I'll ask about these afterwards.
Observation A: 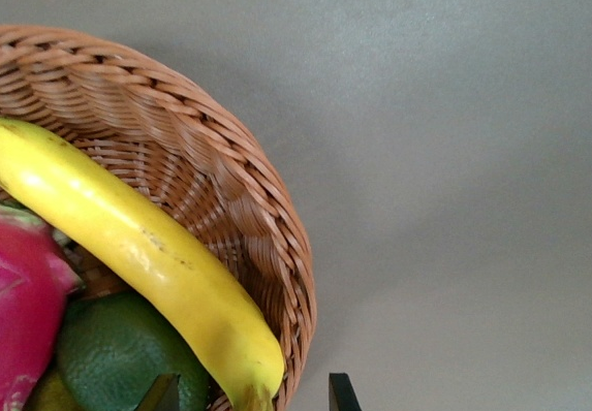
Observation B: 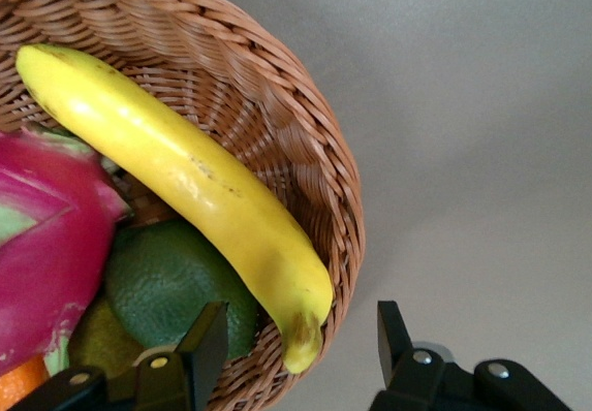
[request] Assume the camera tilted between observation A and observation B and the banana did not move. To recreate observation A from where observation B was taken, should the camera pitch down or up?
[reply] Up.
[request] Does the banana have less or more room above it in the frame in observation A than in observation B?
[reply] More.
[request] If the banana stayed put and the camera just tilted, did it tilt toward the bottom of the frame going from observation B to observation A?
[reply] No.
